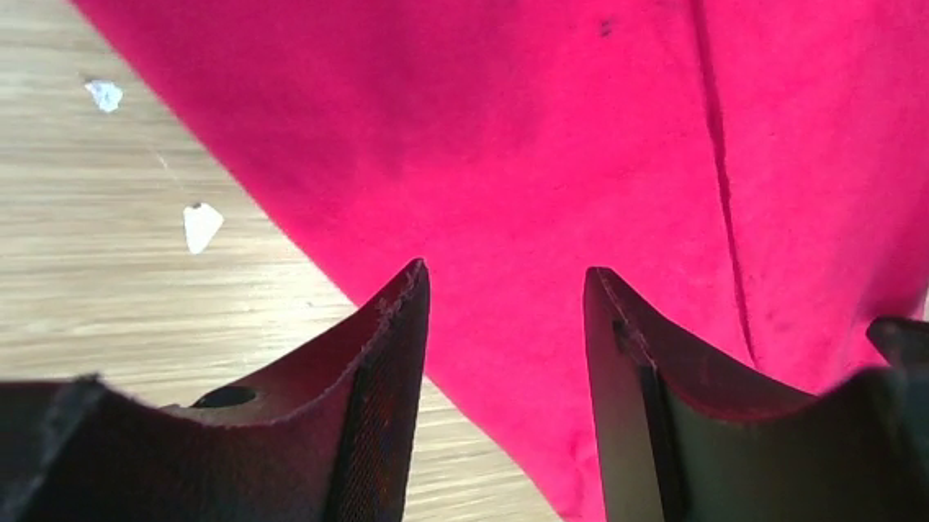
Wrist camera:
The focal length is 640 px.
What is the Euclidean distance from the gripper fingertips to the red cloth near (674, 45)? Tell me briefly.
The red cloth sits 7.8 centimetres from the gripper's fingertips.
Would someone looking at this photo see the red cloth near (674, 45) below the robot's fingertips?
No.
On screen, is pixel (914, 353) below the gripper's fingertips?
Yes.
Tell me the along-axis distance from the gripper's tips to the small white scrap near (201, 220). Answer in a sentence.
For the fingertips to be even with the small white scrap near (201, 220), the arm must advance 2.0 centimetres.
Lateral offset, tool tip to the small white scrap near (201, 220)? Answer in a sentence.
I need to move sideways to line up with the small white scrap near (201, 220), and the move is 7.9 centimetres to the left.
